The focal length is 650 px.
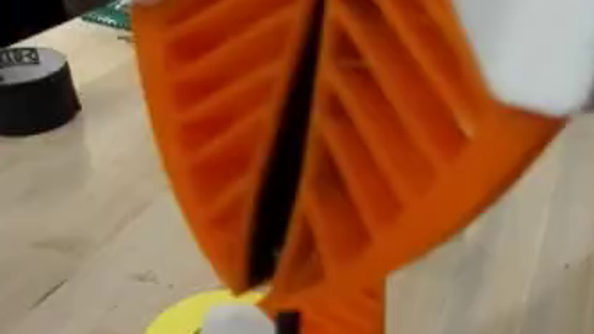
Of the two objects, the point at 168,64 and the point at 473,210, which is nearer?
the point at 473,210

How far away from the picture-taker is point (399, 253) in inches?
4.69

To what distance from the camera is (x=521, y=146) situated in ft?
0.341

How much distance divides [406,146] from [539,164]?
1.568 ft

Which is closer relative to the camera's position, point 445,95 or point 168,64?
point 445,95

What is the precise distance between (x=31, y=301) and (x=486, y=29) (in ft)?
1.261

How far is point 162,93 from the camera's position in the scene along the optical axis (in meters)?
0.144

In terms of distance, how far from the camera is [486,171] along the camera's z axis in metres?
0.107

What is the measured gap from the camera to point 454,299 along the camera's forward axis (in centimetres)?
40.8

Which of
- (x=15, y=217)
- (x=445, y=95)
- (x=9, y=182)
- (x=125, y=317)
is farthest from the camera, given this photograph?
(x=9, y=182)

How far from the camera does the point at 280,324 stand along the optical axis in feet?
0.488

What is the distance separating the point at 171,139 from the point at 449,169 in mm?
63

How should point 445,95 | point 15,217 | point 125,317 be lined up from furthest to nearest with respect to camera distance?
point 15,217 → point 125,317 → point 445,95

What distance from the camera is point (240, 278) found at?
5.59 inches

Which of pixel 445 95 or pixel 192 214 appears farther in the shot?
pixel 192 214

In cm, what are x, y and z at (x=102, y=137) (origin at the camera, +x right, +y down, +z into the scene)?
(-16.8, -2.4, 59.8)

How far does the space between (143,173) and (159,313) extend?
17.1 cm

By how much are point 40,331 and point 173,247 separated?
0.332ft

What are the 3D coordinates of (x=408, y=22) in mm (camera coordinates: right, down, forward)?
(19, -25, 113)

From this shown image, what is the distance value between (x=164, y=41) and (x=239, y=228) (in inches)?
1.64

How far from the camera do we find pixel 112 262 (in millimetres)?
447

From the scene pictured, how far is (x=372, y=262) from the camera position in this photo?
121mm

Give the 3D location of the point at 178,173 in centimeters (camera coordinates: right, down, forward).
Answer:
(-2.5, 0.2, 14.5)
